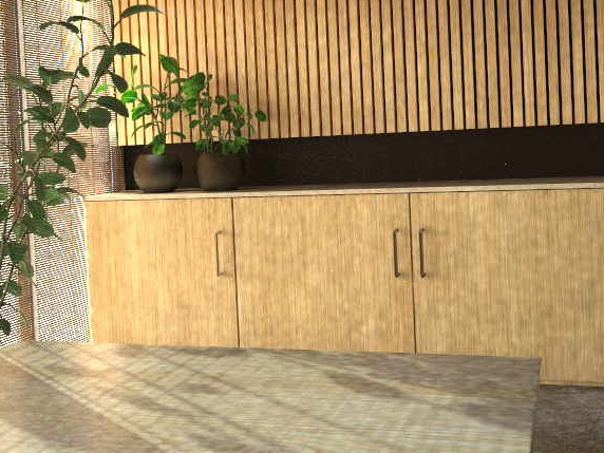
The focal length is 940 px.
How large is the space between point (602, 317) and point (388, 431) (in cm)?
409

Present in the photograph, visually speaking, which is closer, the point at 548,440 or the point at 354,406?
the point at 354,406

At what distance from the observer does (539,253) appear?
6.04 m

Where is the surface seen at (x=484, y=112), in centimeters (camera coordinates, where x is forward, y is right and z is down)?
(663, 127, -80)

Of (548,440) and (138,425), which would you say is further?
(548,440)

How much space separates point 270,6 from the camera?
6.96 metres

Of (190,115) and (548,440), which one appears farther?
(190,115)

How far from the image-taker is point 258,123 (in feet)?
23.3

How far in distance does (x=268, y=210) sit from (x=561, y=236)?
191 centimetres

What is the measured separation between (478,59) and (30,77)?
10.2 ft

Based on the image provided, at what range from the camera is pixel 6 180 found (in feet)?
20.1

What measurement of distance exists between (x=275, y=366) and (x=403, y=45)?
4.34 meters

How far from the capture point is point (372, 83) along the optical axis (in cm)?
686

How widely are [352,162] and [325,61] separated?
789mm

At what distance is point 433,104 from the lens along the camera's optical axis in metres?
6.72

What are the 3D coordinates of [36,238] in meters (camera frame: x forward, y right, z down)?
(6.25, -1.80, 0.08)

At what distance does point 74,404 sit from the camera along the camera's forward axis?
8.26 feet

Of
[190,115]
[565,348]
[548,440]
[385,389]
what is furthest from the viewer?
[190,115]

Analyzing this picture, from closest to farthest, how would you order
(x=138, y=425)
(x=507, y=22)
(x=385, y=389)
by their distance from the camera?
(x=138, y=425), (x=385, y=389), (x=507, y=22)

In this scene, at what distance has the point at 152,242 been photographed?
6.75 m

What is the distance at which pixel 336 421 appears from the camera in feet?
7.59

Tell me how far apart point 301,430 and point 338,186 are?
15.1 feet

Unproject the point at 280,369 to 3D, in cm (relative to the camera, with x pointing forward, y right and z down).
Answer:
(285, -7, 43)
